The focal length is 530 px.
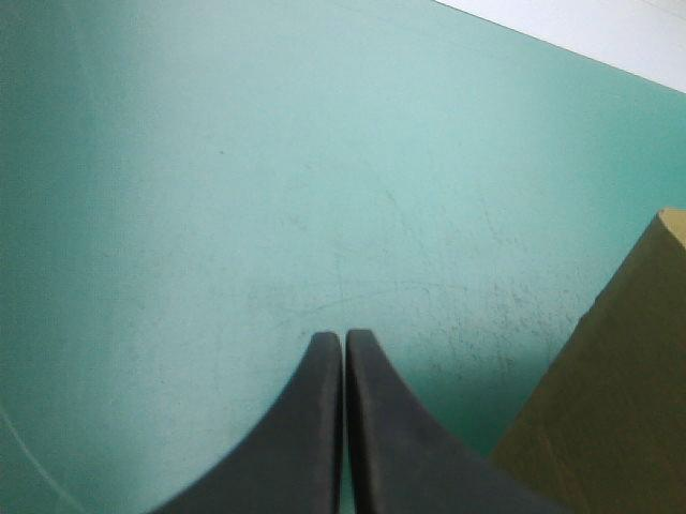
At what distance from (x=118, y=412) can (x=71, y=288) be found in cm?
7.6

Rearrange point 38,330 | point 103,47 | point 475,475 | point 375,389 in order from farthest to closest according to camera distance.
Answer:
point 103,47 → point 38,330 → point 375,389 → point 475,475

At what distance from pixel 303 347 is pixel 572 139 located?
1.336ft

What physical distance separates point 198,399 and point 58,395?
7.4cm

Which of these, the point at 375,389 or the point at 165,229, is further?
the point at 165,229

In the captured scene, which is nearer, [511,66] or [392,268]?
[392,268]

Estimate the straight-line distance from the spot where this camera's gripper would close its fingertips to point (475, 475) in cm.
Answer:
5.7

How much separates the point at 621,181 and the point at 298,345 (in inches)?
17.18

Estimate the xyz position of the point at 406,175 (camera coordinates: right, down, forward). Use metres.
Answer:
(0.059, -0.049, 0.461)

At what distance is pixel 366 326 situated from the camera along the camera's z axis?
0.38 meters

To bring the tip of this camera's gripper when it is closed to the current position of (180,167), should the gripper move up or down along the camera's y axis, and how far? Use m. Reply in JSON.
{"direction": "up", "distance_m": 0.076}

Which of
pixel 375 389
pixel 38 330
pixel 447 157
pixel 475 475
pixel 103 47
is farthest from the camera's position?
pixel 447 157

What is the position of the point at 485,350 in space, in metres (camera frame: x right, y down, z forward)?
(0.115, 0.095, 0.418)

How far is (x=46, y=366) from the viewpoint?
0.945 ft

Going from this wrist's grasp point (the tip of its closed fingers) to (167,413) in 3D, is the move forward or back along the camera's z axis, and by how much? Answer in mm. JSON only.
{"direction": "forward", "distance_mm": 184}

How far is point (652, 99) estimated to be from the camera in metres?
0.71

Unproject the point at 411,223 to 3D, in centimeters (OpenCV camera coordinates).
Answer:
(6.0, -0.6, 44.1)

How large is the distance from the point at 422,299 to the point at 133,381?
0.21 m

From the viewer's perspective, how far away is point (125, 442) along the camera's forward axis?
0.29 m

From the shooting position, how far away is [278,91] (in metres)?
0.44

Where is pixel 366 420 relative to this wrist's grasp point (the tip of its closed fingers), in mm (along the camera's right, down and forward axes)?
(3, -3, -39)

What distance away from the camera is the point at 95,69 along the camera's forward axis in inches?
14.75

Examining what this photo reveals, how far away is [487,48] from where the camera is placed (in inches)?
23.38

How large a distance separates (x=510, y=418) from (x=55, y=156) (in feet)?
1.20

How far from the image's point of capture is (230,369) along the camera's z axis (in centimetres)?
32.9

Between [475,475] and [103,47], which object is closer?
[475,475]

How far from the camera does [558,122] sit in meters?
0.59
